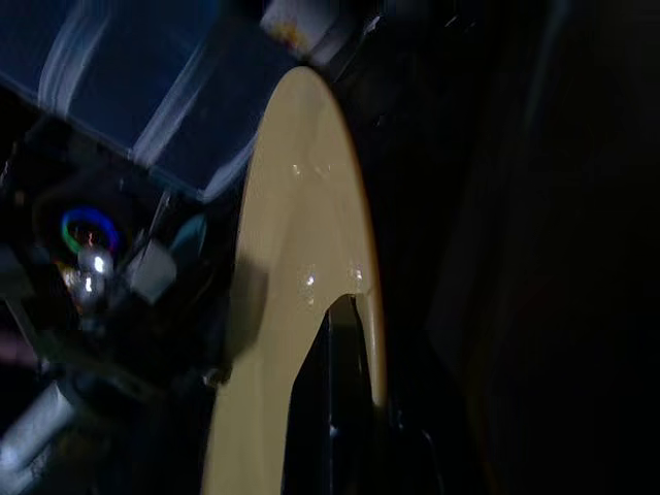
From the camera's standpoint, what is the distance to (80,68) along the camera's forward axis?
48.9cm

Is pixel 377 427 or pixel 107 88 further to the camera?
pixel 107 88

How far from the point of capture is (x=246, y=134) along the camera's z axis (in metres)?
0.536

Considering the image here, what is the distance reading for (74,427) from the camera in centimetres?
24.4

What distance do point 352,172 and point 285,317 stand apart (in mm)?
116

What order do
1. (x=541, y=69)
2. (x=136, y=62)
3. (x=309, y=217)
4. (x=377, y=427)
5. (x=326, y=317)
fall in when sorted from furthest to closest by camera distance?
1. (x=136, y=62)
2. (x=541, y=69)
3. (x=309, y=217)
4. (x=326, y=317)
5. (x=377, y=427)

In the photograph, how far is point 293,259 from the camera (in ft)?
0.628

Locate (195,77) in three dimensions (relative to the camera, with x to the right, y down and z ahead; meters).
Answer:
(-0.157, -0.192, 0.492)

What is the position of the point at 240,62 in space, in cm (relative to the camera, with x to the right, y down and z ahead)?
(-10.8, -21.9, 51.3)

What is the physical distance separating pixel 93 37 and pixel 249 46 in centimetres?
17.6

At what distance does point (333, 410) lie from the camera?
69 mm

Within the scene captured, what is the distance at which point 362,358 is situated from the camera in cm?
7.7

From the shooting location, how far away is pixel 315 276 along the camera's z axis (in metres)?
0.165

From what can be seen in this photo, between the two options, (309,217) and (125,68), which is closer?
(309,217)

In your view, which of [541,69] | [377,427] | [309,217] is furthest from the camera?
[541,69]

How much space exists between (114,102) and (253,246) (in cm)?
37.6

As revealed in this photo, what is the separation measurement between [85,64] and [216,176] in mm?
193

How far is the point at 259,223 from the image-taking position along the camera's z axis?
0.236 metres

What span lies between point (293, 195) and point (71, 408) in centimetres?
17.9

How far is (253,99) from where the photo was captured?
0.527 m

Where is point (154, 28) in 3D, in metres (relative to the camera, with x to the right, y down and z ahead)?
(-0.201, -0.245, 0.482)

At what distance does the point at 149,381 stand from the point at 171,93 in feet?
1.243

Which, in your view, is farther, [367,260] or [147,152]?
[147,152]
